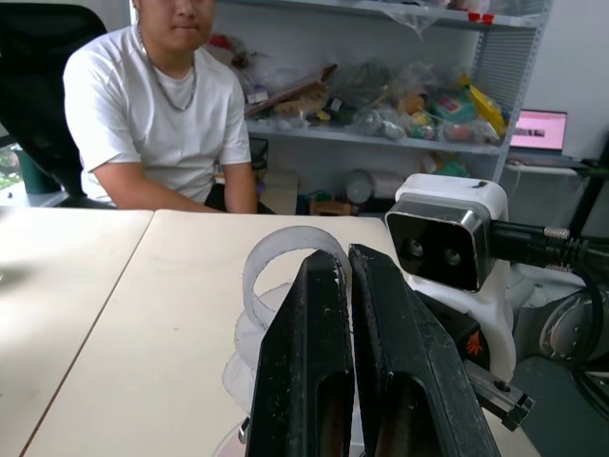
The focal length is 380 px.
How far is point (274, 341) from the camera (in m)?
0.068
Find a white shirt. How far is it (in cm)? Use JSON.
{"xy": [157, 115], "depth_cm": 85.6}
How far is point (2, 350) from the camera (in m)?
0.328
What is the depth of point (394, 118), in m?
1.506
